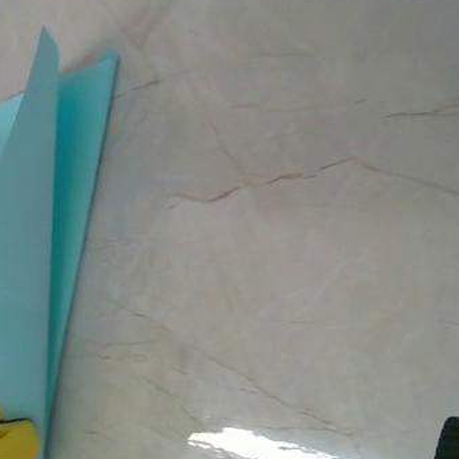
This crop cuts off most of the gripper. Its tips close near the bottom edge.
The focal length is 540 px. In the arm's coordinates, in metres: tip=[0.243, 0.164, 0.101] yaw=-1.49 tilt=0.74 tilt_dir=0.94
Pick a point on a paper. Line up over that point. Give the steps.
Paper: pixel (12, 273)
Spot straight below the gripper: (342, 354)
Error right in the image ≈ -0.116 m
Error up in the image ≈ 0.025 m
Image right, in the arm's axes = (cos(yaw), sin(yaw)) = (cos(-1.49), sin(-1.49)) = (0.081, -0.997)
Image up, in the arm's axes = (-sin(yaw), cos(yaw)) = (0.997, 0.081)
Move = error right × image right + error up × image up = -0.116 × (0.081, -0.997) + 0.025 × (0.997, 0.081) = (0.016, 0.118) m
Goal = tip + move = (0.243, 0.164) + (0.016, 0.118) = (0.259, 0.282) m
Distance to move = √(0.016² + 0.118²) = 0.119 m
Lined up already (within 0.02 m)? 0.119 ≥ 0.02, so no
